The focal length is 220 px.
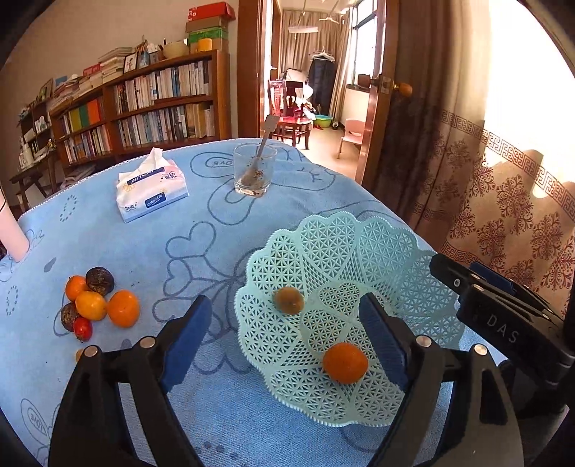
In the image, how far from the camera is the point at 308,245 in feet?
0.798

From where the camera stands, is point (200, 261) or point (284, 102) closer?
point (200, 261)

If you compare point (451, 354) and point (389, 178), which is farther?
point (389, 178)

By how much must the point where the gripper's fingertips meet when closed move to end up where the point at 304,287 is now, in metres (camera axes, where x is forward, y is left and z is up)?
(0.104, -0.021, -0.020)

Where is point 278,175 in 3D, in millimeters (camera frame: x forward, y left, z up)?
(410, 13, 117)

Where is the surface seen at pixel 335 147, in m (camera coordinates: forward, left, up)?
(2.989, -0.727, 1.303)

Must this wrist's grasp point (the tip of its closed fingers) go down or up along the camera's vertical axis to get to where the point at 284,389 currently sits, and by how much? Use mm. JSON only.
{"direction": "down", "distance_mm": 75}

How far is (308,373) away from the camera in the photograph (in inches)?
6.50

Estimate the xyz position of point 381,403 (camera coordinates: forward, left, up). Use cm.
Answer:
(12.6, -7.6, -13.2)

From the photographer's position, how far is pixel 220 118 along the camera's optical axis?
3.371 ft

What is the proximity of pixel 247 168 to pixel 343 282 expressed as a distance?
0.223 metres

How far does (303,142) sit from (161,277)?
10.094 ft

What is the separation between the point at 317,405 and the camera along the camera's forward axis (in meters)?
0.127

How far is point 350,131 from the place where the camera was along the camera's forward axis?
2.612 m

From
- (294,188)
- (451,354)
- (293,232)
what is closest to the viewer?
(451,354)

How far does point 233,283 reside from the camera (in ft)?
0.788

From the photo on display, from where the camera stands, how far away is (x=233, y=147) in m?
0.476

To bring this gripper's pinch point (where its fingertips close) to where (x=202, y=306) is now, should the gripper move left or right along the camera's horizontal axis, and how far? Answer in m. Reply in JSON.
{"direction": "left", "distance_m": 0.041}

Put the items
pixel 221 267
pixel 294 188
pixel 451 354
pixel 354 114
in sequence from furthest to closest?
pixel 354 114 → pixel 294 188 → pixel 221 267 → pixel 451 354

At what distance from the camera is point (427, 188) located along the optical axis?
732 mm

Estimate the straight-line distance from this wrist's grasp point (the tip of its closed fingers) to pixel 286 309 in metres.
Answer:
0.078

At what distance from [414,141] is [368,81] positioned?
42.2cm

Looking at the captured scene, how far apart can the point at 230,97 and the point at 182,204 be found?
1.137m

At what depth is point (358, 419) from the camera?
0.109 m

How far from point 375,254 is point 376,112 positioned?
54.1cm

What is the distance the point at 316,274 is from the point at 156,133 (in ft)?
4.595

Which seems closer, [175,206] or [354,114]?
[175,206]
